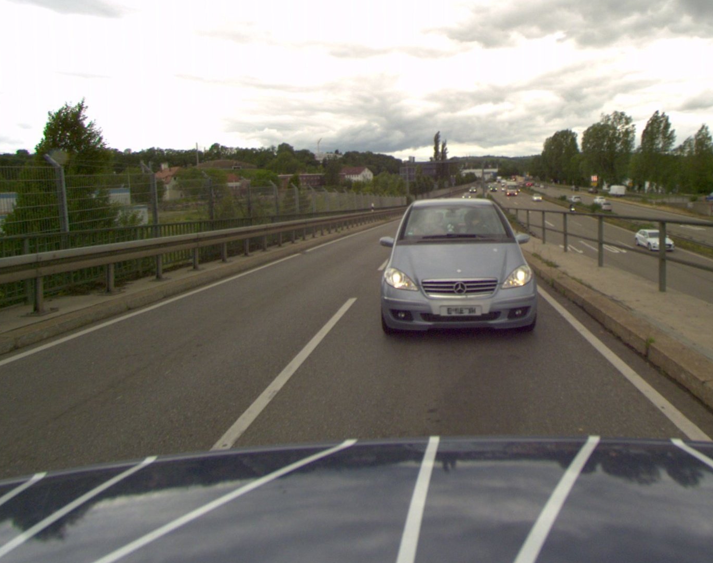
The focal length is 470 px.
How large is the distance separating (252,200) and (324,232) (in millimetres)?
5581

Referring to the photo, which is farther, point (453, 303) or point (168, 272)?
point (168, 272)

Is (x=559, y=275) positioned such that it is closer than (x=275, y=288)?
Yes

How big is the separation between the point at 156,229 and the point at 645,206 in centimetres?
7917

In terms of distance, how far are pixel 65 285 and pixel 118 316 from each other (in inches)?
60.2

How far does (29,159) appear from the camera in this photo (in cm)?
1175

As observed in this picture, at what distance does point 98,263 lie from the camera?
807 cm

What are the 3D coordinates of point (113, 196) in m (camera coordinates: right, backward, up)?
(-4.53, -9.76, 1.69)

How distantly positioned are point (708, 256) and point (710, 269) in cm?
489

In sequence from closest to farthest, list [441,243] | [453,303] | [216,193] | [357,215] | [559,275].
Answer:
[453,303], [441,243], [559,275], [216,193], [357,215]

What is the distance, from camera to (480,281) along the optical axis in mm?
5024

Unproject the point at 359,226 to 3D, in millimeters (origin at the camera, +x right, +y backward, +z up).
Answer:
(326, -28856, 3385)

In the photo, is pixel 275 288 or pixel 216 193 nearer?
pixel 275 288

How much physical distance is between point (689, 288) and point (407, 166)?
1942 inches

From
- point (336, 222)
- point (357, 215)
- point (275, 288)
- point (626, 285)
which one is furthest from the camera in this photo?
point (357, 215)

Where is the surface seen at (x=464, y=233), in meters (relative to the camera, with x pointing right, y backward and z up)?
(1.86, -7.80, 0.80)

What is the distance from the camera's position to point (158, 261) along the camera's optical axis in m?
9.43

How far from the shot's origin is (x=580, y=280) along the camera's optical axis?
25.5 ft

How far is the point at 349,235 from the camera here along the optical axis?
23164 mm

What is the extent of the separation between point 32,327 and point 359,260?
8.04 m

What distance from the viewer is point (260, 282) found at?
10.8 meters

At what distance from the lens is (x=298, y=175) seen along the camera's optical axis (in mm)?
27406

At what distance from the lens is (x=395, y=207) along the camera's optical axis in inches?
1959
